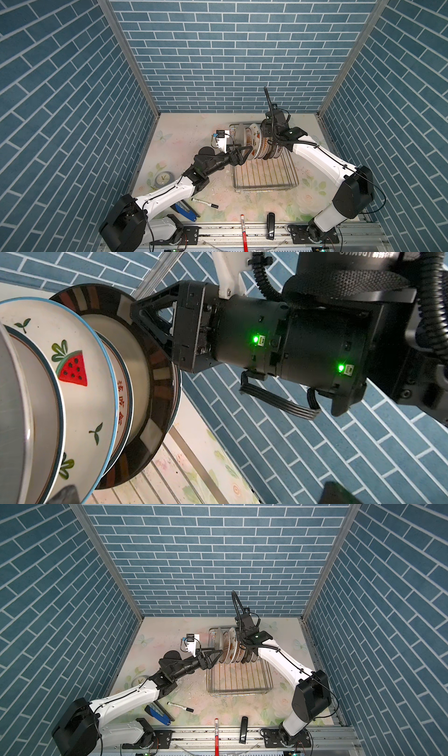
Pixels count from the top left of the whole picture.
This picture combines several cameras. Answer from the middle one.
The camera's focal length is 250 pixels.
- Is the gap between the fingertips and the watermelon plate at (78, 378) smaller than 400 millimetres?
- yes
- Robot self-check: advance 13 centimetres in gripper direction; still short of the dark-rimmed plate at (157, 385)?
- yes
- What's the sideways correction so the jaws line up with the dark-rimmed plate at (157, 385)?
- left by 5 centimetres
